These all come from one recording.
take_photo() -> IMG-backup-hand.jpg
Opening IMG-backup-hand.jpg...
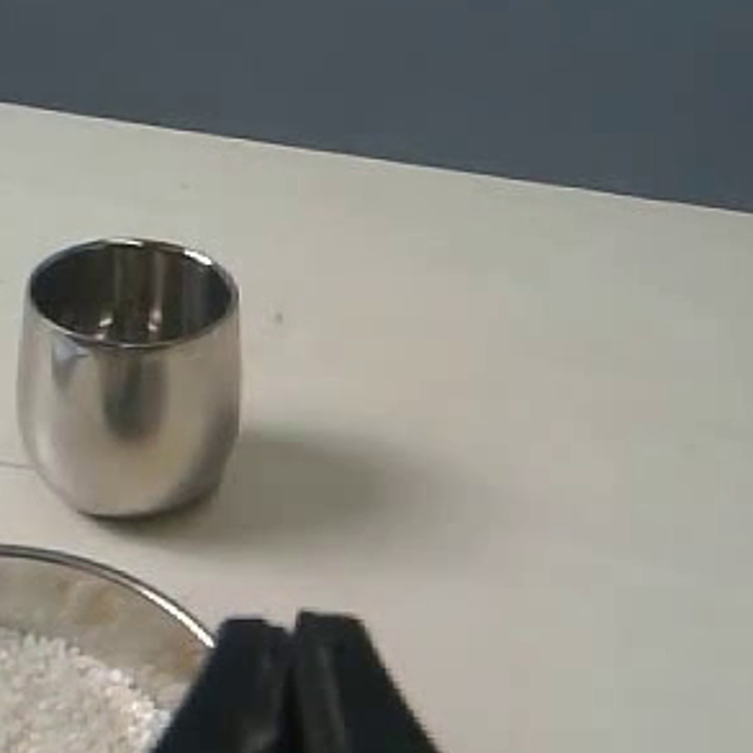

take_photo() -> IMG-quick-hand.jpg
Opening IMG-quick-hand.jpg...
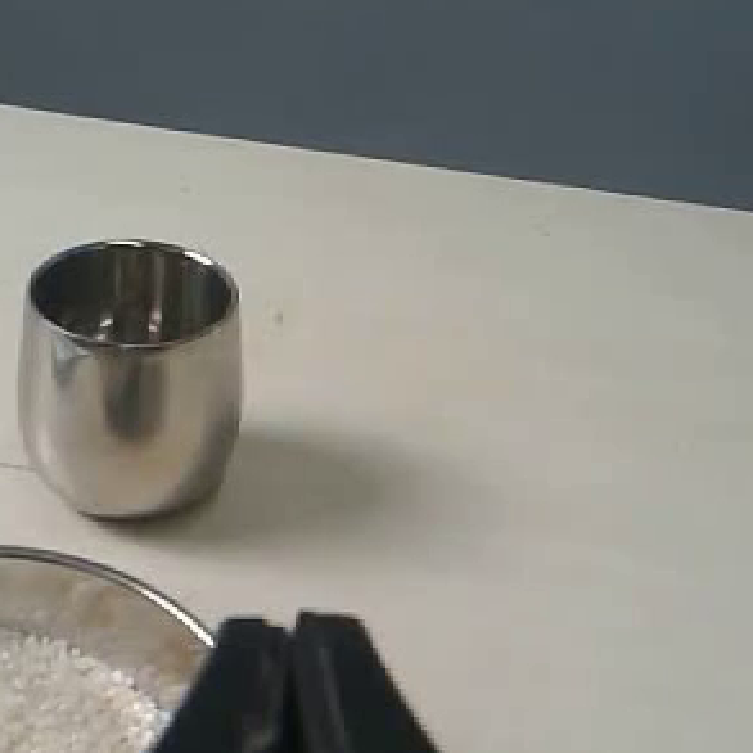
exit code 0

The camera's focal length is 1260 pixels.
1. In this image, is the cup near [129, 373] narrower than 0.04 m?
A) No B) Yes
A
